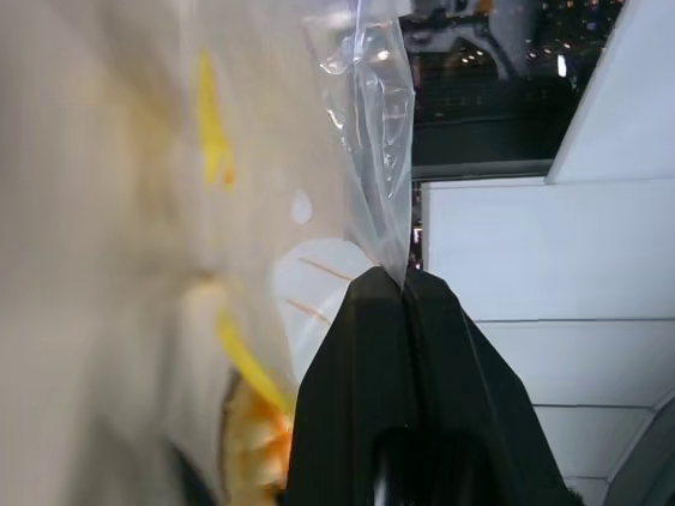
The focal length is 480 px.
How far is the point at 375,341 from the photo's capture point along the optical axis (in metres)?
0.07

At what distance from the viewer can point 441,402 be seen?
6.1 cm

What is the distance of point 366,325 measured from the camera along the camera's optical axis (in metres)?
0.07

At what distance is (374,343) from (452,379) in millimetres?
12

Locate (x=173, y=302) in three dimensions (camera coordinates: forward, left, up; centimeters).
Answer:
(21.4, 7.4, -2.3)

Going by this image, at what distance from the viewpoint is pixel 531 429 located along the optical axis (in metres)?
0.06

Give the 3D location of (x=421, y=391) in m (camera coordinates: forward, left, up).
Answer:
(0.066, -0.012, -0.019)

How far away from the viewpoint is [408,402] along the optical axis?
62 millimetres

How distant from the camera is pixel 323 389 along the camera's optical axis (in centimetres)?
6.6

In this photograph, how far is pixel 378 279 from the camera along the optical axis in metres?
0.09

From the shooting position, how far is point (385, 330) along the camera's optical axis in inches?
2.81

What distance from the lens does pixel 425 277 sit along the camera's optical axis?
0.08 metres

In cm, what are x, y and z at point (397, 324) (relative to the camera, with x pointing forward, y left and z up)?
(7.3, -0.9, -1.1)
